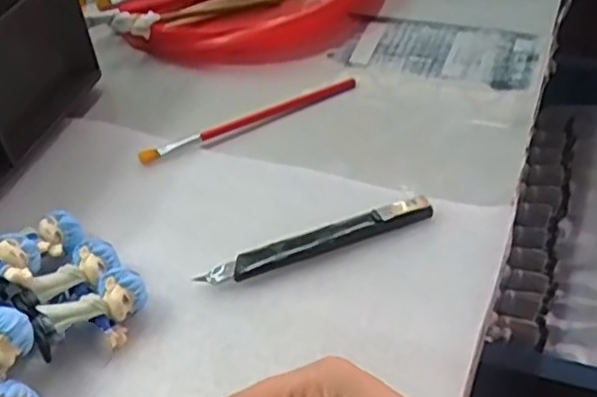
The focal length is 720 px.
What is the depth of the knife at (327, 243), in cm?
40.7
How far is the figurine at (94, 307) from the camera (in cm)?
37.9
